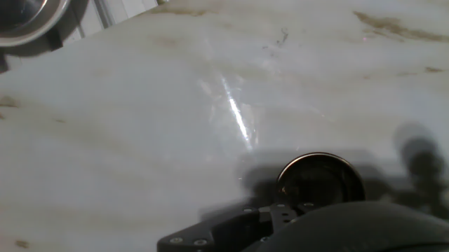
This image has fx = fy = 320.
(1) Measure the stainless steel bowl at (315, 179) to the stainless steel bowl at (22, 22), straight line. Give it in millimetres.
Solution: 236
